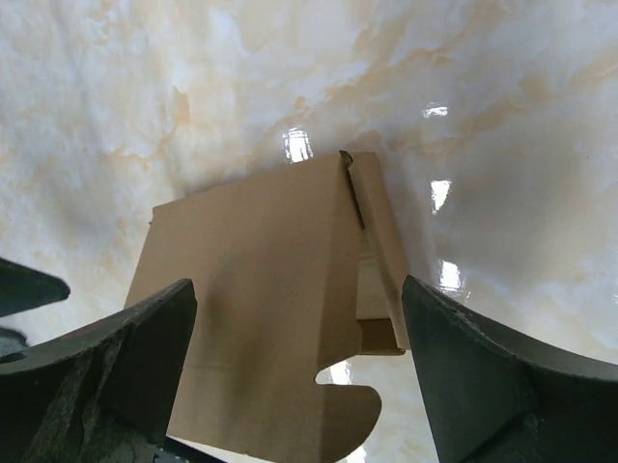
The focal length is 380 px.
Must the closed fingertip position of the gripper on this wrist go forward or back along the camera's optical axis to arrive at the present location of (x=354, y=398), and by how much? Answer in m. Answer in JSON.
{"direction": "back", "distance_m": 0.026}

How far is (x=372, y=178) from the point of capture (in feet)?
0.51

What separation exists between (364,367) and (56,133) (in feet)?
0.90

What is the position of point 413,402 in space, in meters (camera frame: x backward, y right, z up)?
(-0.198, 0.055, -0.088)

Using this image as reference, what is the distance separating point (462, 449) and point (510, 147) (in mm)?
102

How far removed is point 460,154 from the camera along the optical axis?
146 mm

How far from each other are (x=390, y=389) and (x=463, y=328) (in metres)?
0.12

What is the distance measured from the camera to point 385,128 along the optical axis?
0.517 feet

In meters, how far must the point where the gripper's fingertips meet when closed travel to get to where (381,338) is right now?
0.05

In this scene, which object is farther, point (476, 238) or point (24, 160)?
point (24, 160)

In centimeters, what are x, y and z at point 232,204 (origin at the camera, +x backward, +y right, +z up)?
(-17.3, -3.5, 1.4)

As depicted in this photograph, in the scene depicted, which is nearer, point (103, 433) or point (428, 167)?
point (103, 433)

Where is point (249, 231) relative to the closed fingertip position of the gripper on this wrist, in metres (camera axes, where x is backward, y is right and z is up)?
(-0.010, -0.021, 0.022)

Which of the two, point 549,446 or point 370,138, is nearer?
point 549,446

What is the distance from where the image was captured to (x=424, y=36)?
0.456 ft

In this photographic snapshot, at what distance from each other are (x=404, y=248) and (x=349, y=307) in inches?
1.99

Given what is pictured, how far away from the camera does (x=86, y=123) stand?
0.26 meters

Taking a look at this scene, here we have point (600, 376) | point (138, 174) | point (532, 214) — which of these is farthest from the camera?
point (138, 174)

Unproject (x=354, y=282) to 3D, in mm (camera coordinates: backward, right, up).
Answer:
(-139, 17, -17)

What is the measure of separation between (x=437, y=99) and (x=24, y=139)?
0.33m

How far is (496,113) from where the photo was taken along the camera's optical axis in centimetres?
13.6

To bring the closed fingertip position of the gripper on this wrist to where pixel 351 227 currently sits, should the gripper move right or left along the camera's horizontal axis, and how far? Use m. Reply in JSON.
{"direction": "right", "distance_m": 0.020}

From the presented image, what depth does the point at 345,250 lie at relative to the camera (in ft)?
0.46

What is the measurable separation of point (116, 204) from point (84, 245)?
0.07 meters

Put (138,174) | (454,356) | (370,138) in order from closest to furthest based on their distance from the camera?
(454,356)
(370,138)
(138,174)

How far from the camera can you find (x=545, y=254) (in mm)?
143

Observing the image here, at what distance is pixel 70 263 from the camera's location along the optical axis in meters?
0.34
